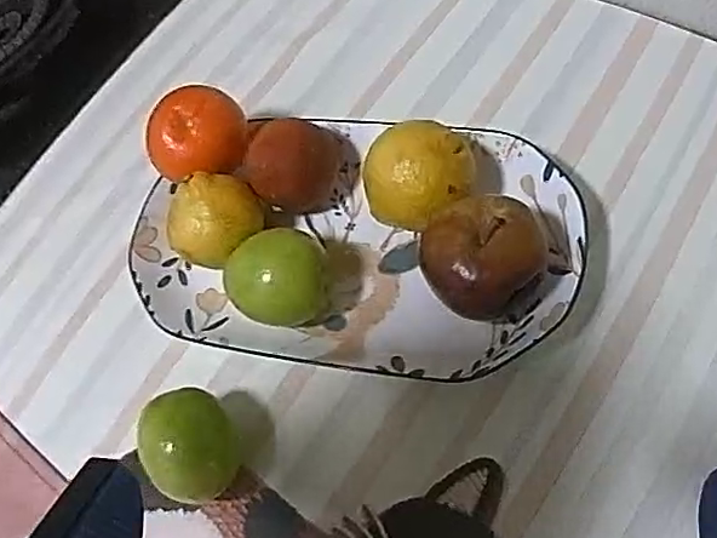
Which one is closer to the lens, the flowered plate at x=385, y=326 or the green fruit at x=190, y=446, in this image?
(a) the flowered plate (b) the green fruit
b
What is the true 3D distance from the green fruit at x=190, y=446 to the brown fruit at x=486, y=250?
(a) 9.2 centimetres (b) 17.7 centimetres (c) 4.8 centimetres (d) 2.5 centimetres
b
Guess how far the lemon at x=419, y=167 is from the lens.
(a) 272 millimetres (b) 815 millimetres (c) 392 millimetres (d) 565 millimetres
c
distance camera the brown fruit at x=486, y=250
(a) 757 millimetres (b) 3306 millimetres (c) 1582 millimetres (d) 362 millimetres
d
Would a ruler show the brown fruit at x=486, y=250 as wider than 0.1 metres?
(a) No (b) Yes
a
